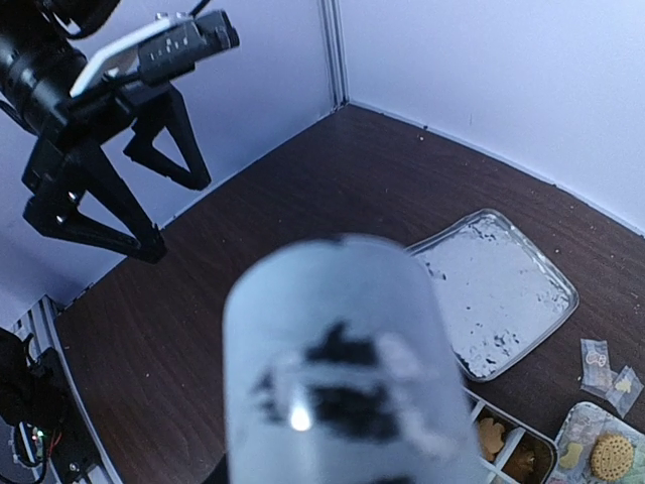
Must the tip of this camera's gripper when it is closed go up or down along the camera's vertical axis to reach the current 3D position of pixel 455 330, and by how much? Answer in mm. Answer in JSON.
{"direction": "down", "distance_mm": 44}

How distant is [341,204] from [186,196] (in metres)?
0.268

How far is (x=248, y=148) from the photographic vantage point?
0.627 metres

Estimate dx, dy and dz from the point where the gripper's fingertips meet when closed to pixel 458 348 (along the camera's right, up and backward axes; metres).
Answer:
(0.136, -0.060, -0.238)

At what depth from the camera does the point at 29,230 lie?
38.3 cm

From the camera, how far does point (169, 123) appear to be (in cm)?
22.4

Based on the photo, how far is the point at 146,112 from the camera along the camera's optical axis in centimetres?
21.7

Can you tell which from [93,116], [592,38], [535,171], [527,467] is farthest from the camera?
[535,171]

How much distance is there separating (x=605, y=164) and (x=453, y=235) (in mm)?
291

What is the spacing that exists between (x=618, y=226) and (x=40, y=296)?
95.3 cm

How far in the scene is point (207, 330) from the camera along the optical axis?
38.1cm

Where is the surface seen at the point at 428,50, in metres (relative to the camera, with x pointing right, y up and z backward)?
(0.178, 0.329, -0.520)

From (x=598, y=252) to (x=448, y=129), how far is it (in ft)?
1.154

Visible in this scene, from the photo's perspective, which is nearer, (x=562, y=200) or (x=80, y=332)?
(x=80, y=332)

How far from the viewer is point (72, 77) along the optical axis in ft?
0.480

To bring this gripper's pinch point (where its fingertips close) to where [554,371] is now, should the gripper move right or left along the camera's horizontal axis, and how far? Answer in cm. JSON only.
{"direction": "right", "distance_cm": 24.3}

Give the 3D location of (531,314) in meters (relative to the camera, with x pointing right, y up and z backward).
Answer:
(0.235, -0.086, -0.340)

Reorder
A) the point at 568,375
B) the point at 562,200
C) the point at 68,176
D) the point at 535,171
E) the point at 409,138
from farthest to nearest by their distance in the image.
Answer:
1. the point at 409,138
2. the point at 535,171
3. the point at 562,200
4. the point at 568,375
5. the point at 68,176

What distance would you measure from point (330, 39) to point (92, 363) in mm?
712

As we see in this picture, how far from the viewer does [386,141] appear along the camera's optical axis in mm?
589

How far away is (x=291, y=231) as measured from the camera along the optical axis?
470mm

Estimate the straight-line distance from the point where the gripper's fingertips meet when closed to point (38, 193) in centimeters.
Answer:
17.6

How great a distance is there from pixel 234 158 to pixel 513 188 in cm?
49.0

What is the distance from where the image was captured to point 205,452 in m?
0.285

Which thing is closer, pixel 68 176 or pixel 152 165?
pixel 68 176

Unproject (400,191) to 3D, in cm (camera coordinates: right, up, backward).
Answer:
(10.9, 7.1, -49.9)

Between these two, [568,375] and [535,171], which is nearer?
[568,375]
